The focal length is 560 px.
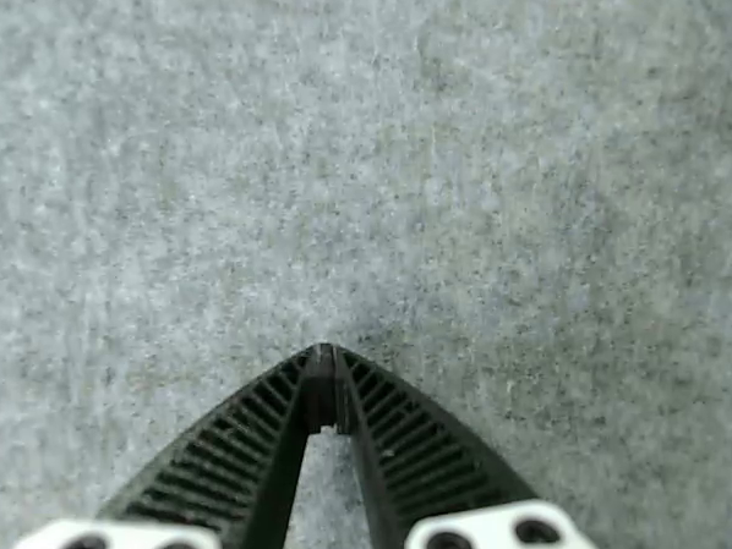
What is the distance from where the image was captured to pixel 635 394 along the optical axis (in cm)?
12.6

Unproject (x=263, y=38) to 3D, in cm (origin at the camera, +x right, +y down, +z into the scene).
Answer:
(-2.7, -6.3, 14.8)

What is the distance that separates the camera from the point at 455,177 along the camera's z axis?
0.447ft

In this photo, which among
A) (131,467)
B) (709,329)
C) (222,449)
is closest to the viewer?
(222,449)

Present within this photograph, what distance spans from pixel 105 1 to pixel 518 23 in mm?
115

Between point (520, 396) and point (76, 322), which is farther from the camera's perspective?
point (76, 322)

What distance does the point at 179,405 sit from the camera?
5.67 inches

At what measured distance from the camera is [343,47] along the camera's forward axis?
0.473 feet

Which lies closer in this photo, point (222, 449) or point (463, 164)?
point (222, 449)

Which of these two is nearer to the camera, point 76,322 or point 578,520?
point 578,520

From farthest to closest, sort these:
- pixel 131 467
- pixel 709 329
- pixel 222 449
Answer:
pixel 131 467
pixel 709 329
pixel 222 449

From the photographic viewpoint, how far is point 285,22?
0.484 feet

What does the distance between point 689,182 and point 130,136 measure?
0.465ft

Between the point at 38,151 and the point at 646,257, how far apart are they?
0.164m

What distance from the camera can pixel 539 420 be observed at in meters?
0.129

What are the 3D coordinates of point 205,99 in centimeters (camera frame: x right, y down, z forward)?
(-4.3, -4.7, 15.0)

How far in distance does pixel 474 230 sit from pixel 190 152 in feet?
0.256

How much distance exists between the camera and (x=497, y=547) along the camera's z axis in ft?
0.235

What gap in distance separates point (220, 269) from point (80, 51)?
0.255ft

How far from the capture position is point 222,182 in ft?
0.482

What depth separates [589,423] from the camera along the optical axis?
0.127 metres

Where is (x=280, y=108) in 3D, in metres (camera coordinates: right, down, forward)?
(-0.022, -0.044, 0.146)
